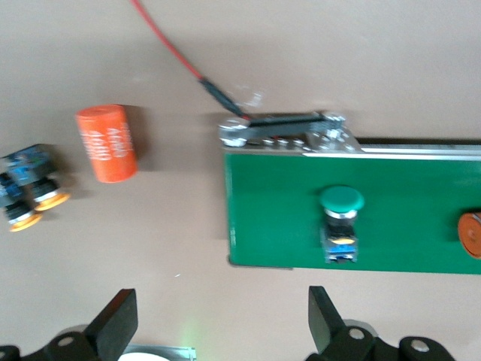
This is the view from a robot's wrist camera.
1. Drawing a vertical line through the green-capped button at (338, 198), how many of the orange cylinder at (102, 123) and the green-capped button at (338, 198) lie strictly to its left in the picture: one or none?
1: none
2: one
2
2. Would the green-capped button at (338, 198) have a smaller row number than the orange cylinder at (102, 123) in an image array where row 0 is the top?
1: yes
2: no
2
3. Reading the camera's view from left to right, is the gripper reached before the orange cylinder at (102, 123)?
1: no
2: yes
1
4. Would the green-capped button at (338, 198) be in the half of this photo touching the neighbouring image if the neighbour went on the left?
1: no
2: yes
1
